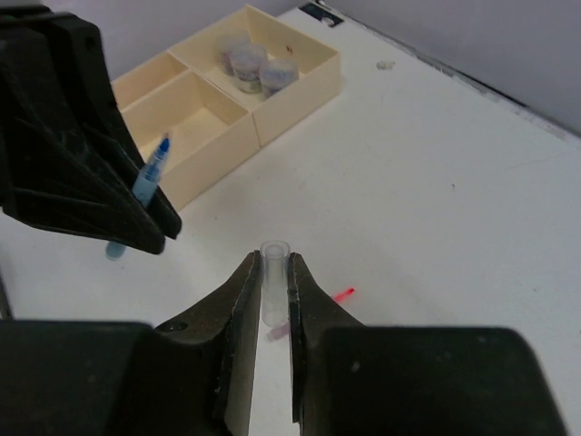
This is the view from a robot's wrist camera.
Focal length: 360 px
(1) So how far away from us is the spot at pixel column 436, row 106 in this picture in m?
Solution: roughly 0.535 metres
(2) Which one's nearer, the spot at pixel column 369, row 102 or the spot at pixel column 44, row 114?
Solution: the spot at pixel column 44, row 114
(3) Range to the spot at pixel column 154, row 284 in m?
Solution: roughly 0.429 metres
(4) Find the distance between the spot at pixel column 369, row 102 and the spot at pixel column 44, row 114. (Unit: m)
Solution: roughly 0.482 metres
(5) Can you tell how far the spot at pixel column 329, row 136 is from the camera in m?
Solution: roughly 0.526 metres
